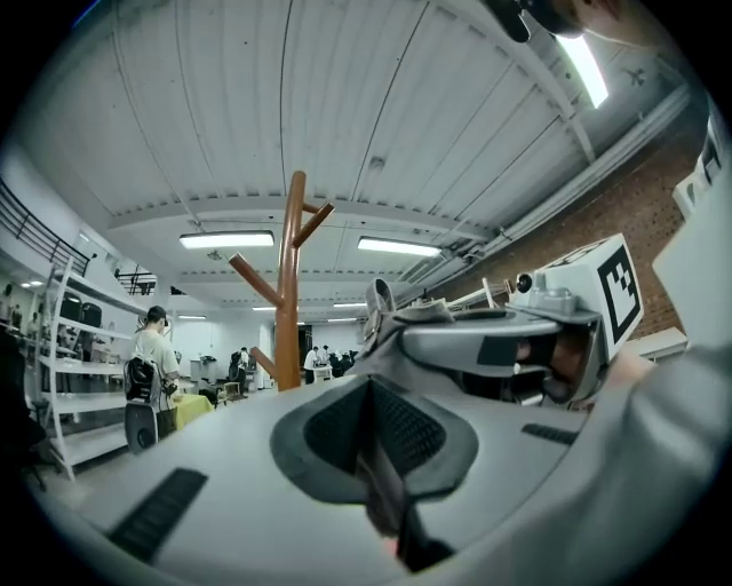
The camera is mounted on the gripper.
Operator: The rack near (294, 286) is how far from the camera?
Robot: 0.24 metres
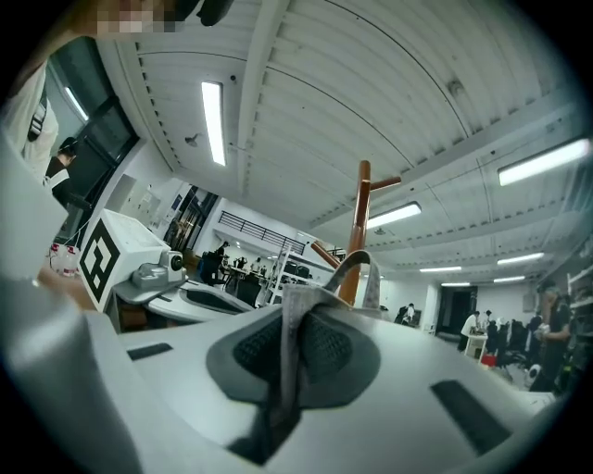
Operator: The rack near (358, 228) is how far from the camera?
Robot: 0.26 metres
